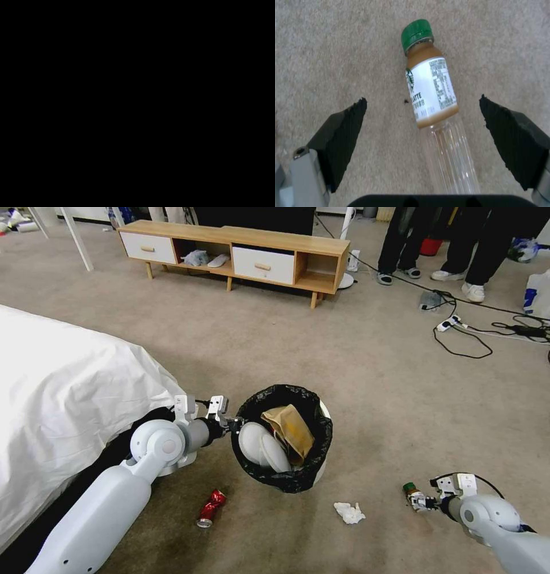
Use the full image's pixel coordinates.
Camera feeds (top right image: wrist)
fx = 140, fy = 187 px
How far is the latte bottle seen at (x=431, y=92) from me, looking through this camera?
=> It's 16 centimetres away.
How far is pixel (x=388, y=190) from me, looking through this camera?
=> It's 20 centimetres away.
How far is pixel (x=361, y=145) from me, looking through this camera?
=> It's 20 centimetres away.
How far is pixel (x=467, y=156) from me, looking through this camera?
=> It's 21 centimetres away.
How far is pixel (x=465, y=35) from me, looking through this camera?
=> It's 22 centimetres away.
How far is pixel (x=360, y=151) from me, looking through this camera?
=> It's 20 centimetres away.
